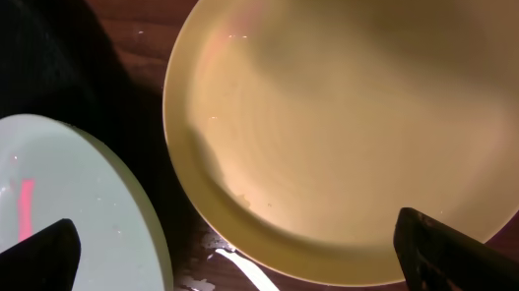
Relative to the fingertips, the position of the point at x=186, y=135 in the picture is higher.
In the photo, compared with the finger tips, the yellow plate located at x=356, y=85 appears higher.
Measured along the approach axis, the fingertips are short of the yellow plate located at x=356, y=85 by 9.4 cm.
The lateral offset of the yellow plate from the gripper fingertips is 6.9 cm to the right.
